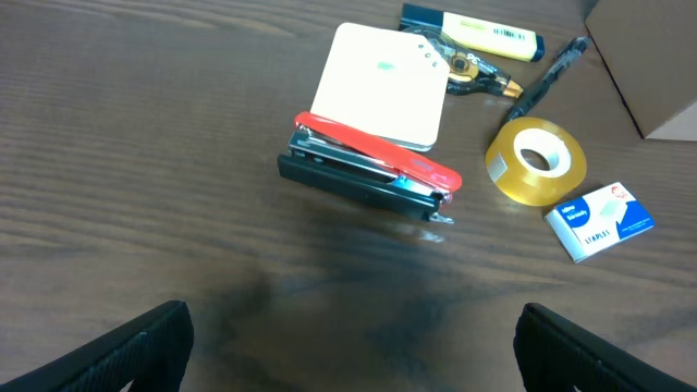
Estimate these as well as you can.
Can you tell how far point column 1, row 49 is from the camera? (Unit: inches) Format: JSON
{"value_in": 9.4}
Check: point column 123, row 305 nearer than 3 in to camera? Format: JSON
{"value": false}
Say which is nearer to the lens: point column 509, row 53 or point column 681, row 354. Format: JSON
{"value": "point column 681, row 354"}
Depth of point column 317, row 204 from the viewer? (Unit: inches) Format: JSON
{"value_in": 8.0}
dist point column 4, row 347 to point column 509, row 53? (Unit: inches) Format: JSON
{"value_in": 13.7}
